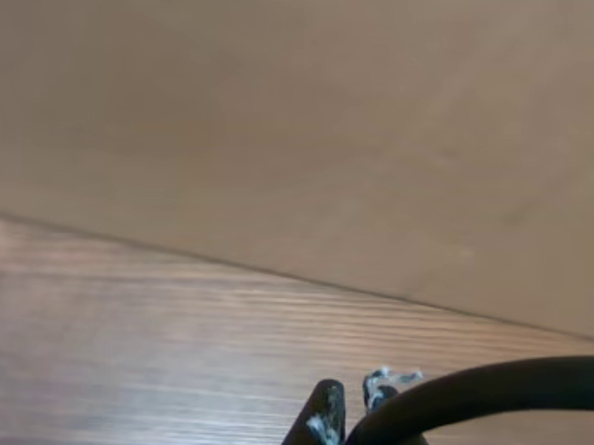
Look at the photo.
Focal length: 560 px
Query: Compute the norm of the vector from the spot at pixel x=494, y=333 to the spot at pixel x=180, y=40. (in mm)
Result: about 478 mm
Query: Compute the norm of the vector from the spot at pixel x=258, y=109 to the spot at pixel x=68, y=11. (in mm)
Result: about 116 mm
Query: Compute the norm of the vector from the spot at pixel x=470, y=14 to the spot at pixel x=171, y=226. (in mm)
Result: about 309 mm
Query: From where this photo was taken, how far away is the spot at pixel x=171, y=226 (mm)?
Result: about 494 mm
